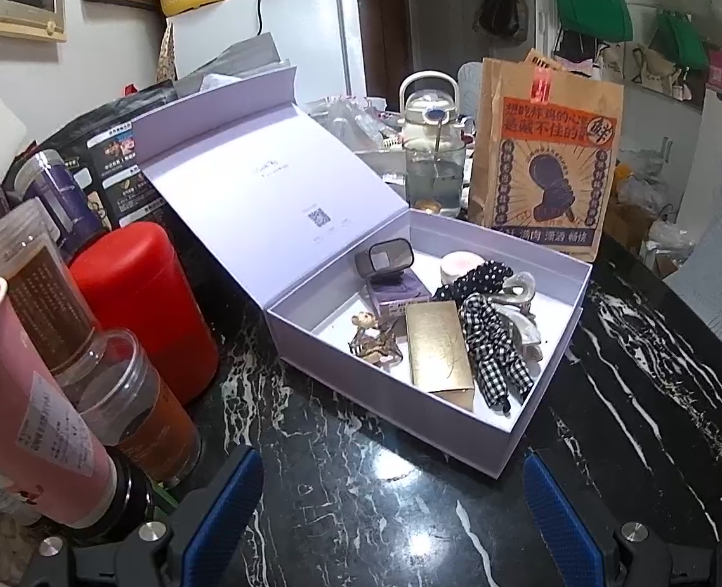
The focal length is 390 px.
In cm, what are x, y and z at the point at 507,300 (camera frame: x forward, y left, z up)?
(33.5, -13.2, -0.4)

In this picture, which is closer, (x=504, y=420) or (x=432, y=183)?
(x=504, y=420)

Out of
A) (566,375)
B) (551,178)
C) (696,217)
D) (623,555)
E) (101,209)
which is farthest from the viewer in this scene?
(696,217)

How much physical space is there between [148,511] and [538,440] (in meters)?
0.285

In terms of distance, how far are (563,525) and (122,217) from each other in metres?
0.436

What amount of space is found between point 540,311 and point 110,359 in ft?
1.266

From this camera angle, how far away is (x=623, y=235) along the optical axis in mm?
1582

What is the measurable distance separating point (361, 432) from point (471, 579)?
5.50 inches

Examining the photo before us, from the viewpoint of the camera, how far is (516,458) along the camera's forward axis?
0.252 m

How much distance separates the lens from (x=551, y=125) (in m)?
0.344

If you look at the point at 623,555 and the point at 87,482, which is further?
the point at 87,482

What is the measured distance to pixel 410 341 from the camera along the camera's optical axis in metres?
0.303

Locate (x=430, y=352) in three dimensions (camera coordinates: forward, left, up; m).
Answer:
(0.290, -0.053, -0.045)

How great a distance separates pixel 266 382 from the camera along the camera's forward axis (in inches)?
13.49

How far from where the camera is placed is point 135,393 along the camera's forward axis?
222mm

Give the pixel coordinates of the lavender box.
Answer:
(509, 424)

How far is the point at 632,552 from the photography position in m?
0.052

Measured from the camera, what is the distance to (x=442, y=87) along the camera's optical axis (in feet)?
1.834
